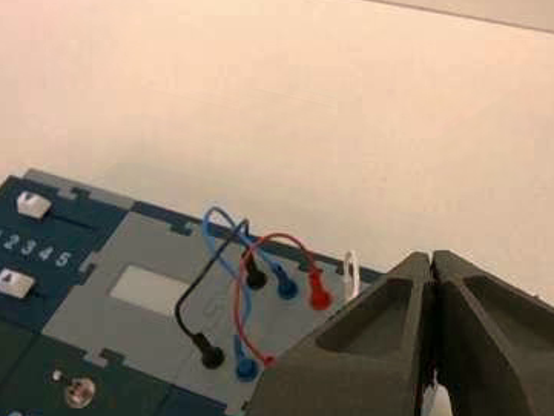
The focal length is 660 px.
Pixel column 300, row 298 sits deeper in the scene than pixel column 375, row 359, by 34.2 centimeters.
Pixel column 180, row 298 appears at a camera distance of 44.9 centimeters.
The actual distance between pixel column 300, row 298 and pixel column 71, row 293 is close to 15.4 centimeters.
Given pixel column 352, row 220 and pixel column 240, row 304, the farther one from the lens is pixel column 352, row 220.
The distance between the lens and pixel column 71, row 293 is 46.8 centimeters.
A string stretched from pixel column 375, row 359 to pixel column 485, row 257 would measure 45.3 centimeters.
Pixel column 485, row 257 is at a depth of 51.3 centimeters.
From pixel column 180, row 298 to pixel column 352, row 220 it is 17.4 centimeters.
